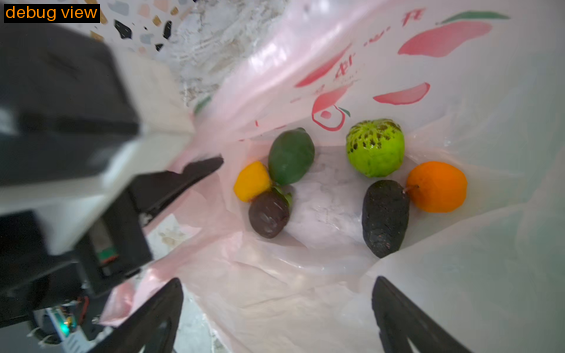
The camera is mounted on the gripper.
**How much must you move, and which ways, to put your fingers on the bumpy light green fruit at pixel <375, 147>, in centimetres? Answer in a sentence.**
You'd move 12.2cm to the right, 0.6cm up and 16.6cm forward.

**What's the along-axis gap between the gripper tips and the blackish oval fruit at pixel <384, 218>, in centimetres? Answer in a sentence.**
The blackish oval fruit at pixel <384, 218> is 12.2cm ahead.

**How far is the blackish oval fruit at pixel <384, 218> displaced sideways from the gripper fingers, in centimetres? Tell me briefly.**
Estimate: 12.7cm to the right.

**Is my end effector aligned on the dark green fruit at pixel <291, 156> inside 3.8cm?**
yes

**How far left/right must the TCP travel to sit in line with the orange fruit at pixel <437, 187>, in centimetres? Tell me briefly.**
Estimate: 18.4cm to the right.

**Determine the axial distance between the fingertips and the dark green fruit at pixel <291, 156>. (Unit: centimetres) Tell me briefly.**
About 20.0cm along the axis.

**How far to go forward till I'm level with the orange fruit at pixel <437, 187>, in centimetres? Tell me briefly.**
About 13.2cm along the axis.

